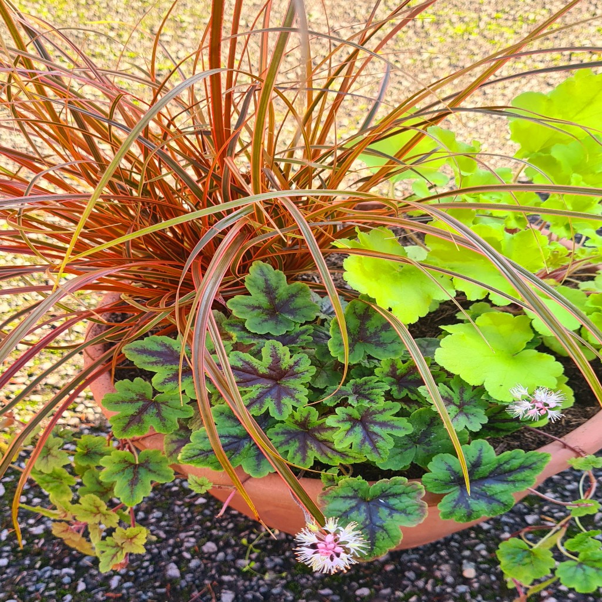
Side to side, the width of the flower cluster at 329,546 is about 40 millimeters.
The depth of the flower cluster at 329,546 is 442 millimeters.
